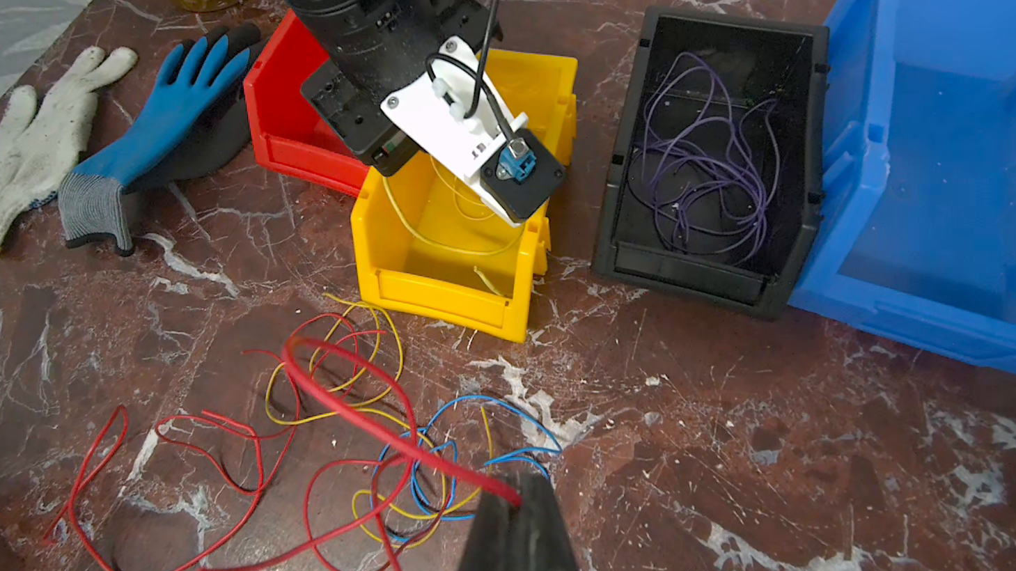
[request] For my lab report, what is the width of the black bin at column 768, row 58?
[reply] 12.1 cm
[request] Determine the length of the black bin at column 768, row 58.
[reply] 18.1 cm
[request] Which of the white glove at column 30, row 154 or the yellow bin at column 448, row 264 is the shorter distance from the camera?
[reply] the yellow bin
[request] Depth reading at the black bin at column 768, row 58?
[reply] 33.7 cm
